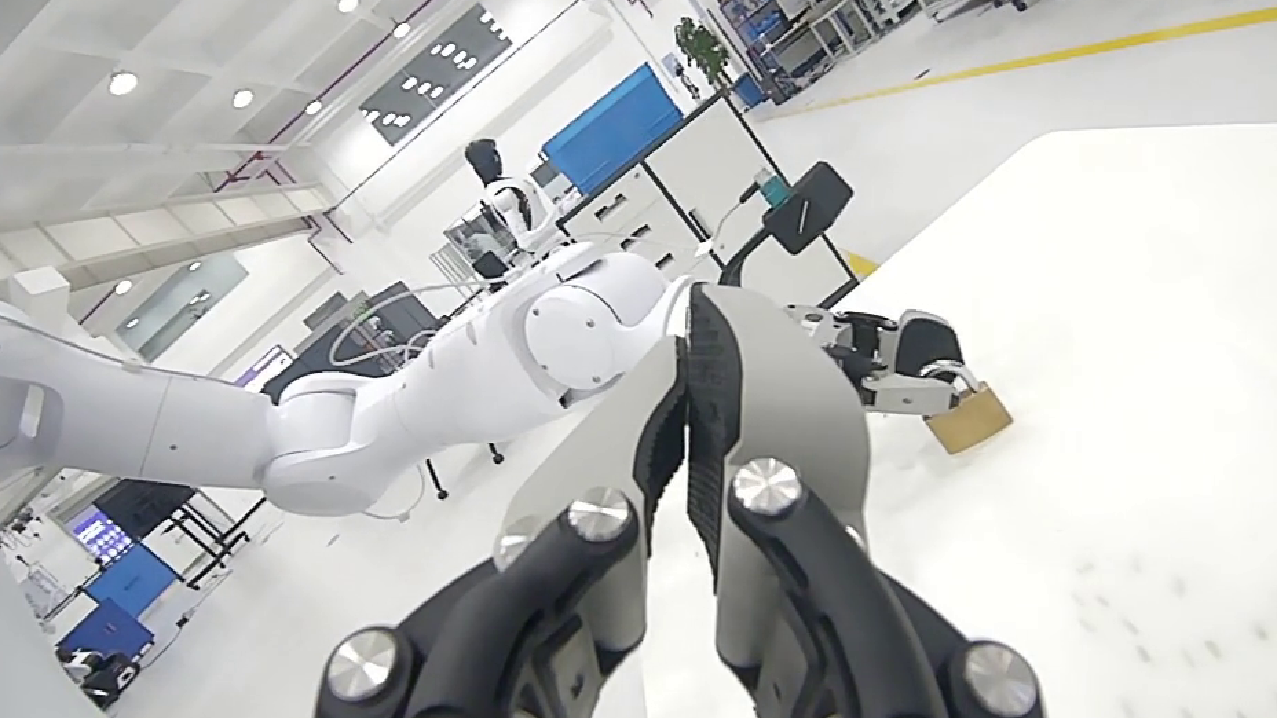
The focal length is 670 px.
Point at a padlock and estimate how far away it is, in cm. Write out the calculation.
Position in the image: (974, 417)
Edge pixels: (928, 424), (985, 384)
Apparent size = sqrt((985 - 928)^2 + (424 - 384)^2) = 70 px
True size ≈ 4.1 cm
Distance from the camera = focal length * true size / apparent size = 670 * 4.1 / 70 = 39.2 cm
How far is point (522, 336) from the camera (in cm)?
47.5
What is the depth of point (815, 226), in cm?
39.1
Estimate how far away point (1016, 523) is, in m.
0.351
